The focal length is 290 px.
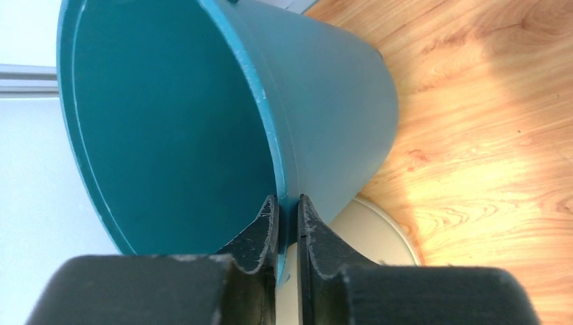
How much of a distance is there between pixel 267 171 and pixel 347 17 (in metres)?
0.229

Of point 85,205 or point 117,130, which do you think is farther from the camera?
point 85,205

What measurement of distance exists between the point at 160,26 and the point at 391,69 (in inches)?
10.12

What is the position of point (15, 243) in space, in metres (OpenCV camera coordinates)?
(-0.316, 0.089, 0.330)

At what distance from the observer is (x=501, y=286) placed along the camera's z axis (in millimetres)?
33

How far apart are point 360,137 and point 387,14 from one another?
0.214 metres

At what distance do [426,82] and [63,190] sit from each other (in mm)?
469

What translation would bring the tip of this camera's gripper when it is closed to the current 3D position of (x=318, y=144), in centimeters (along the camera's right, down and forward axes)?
(1.6, -2.8, 0.6)

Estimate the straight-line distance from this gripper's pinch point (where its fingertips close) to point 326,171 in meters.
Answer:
0.030

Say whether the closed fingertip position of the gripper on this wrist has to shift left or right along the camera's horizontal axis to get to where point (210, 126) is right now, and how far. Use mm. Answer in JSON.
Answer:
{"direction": "left", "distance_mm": 78}

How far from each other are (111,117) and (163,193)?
0.078 metres

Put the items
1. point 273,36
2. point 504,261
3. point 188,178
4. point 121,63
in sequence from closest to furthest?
point 273,36, point 121,63, point 188,178, point 504,261

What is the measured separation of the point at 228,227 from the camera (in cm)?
27.1

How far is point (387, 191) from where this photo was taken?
0.388m

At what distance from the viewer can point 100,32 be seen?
0.689 ft

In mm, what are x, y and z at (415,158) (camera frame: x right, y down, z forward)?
(152, -8, 356)

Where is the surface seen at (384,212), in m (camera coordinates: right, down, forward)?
(0.126, 0.063, 0.394)

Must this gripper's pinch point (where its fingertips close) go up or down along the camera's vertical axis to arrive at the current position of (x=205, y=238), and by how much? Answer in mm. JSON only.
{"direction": "down", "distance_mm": 49}

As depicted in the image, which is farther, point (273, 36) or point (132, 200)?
point (132, 200)

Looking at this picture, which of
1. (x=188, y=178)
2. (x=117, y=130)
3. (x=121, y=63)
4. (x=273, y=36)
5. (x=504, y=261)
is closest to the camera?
(x=273, y=36)

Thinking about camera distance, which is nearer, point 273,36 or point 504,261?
point 273,36

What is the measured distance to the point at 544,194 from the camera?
28.5cm

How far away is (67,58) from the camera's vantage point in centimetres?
21.4

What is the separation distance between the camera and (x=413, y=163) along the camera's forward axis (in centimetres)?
36.0

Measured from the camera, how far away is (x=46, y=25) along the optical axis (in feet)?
1.017

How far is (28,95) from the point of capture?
373mm

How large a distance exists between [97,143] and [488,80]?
37.6 centimetres
